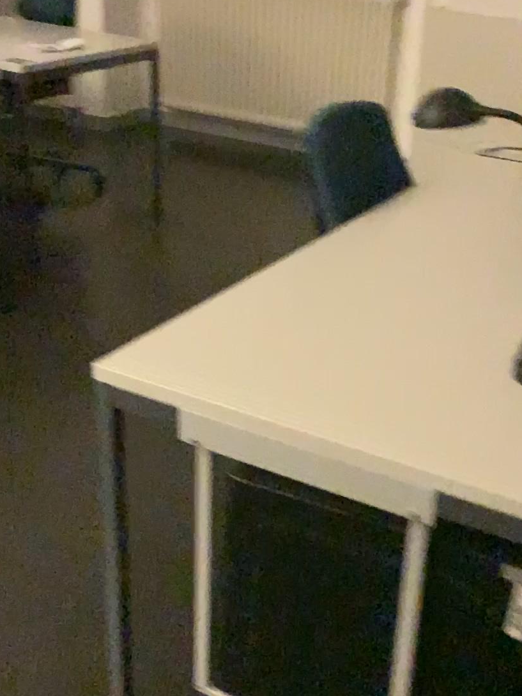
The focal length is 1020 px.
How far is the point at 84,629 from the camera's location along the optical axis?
210 cm

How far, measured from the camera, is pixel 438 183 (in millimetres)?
2596

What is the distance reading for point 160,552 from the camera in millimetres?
2305

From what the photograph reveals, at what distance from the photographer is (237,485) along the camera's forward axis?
1.52 meters

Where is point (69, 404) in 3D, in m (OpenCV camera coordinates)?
(-0.54, 0.16, 2.92)

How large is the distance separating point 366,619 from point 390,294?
0.61 m

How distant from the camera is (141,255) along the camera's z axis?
4.03 metres

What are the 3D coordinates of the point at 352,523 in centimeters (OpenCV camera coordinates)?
(13, 25, 144)

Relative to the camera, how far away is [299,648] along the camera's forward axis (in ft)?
5.14

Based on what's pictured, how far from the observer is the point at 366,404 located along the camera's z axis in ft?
4.77

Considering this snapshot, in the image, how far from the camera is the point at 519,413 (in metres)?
1.44

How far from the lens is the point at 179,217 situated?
446 cm

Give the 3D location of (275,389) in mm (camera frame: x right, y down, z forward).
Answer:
(22, 61, 1483)
